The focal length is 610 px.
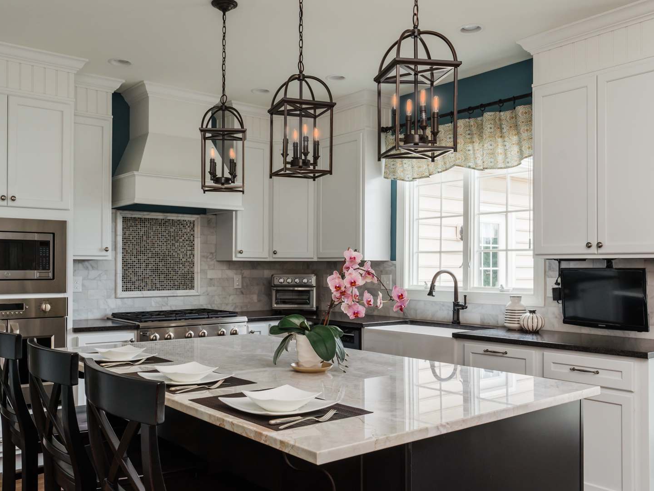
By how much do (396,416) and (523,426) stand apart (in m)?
0.53

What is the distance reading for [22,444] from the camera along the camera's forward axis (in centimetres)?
236

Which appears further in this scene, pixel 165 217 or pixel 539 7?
pixel 165 217

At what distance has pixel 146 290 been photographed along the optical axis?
5175mm

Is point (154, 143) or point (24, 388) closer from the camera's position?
point (24, 388)

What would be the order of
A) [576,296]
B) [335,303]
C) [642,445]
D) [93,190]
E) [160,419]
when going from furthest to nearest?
[93,190], [576,296], [642,445], [335,303], [160,419]

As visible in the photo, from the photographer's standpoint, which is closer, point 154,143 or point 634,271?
point 634,271

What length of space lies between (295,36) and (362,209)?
167 cm

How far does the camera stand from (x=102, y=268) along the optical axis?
16.1 ft

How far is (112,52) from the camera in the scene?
13.5 ft

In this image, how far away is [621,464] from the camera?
10.5 feet

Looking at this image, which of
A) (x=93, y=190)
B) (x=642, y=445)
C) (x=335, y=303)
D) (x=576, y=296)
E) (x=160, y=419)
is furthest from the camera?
(x=93, y=190)

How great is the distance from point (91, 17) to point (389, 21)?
1.75m

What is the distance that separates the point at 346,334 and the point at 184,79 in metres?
2.36

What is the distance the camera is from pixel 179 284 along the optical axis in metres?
5.38

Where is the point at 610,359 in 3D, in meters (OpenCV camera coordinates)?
(1.47, 0.59, 3.23)

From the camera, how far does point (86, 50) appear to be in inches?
160

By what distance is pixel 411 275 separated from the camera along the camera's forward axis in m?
5.22

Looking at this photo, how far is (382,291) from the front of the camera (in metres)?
5.37

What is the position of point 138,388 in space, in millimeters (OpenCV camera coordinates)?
(-429, 325, 1383)

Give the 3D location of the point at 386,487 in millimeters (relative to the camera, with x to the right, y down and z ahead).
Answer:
(157, 644, 1640)

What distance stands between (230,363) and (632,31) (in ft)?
9.31

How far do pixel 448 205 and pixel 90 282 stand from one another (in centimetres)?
292
